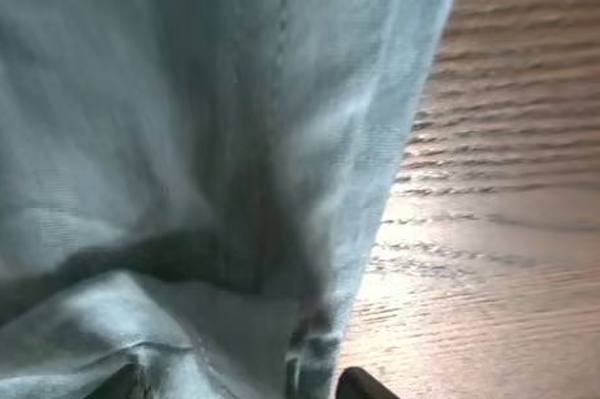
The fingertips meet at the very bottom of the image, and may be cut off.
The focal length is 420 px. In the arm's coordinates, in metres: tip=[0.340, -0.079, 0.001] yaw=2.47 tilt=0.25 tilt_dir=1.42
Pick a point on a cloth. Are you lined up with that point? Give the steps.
Cloth: at (112, 161)
Where the gripper would land: (240, 387)
Error right in the image ≈ -0.020 m
Error up in the image ≈ 0.053 m
Image right, in the arm's axes = (cos(yaw), sin(yaw)) = (cos(2.47), sin(2.47)) = (-0.783, 0.622)
Image up, in the arm's axes = (-sin(yaw), cos(yaw)) = (-0.622, -0.783)
Move = error right * image right + error up * image up = -0.020 * (-0.783, 0.622) + 0.053 * (-0.622, -0.783) = (-0.017, -0.054) m
Goal = tip + move = (0.340, -0.079) + (-0.017, -0.054) = (0.323, -0.133) m
Length of the move = sqrt((-0.017)^2 + (-0.054)^2) = 0.057 m
Lined up (within 0.02 m)? 0.057 >= 0.02, so no
